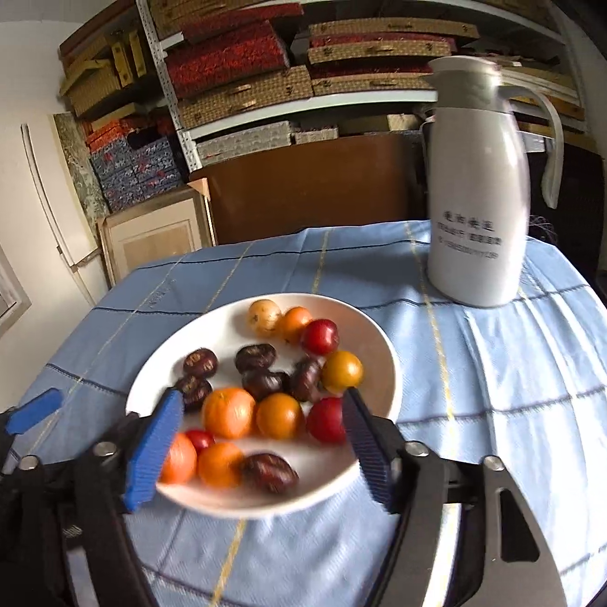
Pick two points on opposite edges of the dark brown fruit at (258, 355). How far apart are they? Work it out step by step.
True span ≈ 4.2 cm
Edges: (235, 361), (276, 352)
Span in pixels = √((276 − 235)² + (361 − 352)²) = 42 px
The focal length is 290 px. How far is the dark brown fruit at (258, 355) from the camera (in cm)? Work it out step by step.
Distance = focal length × true span / span in pixels = 290 × 4.2 / 42 = 29.0 cm
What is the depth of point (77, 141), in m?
1.080
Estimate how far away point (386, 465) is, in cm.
6.9
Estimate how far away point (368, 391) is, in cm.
23.1
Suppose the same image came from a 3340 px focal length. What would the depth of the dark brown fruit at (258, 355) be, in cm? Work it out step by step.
Distance = focal length × true span / span in pixels = 3340 × 4.2 / 42 = 334.0 cm
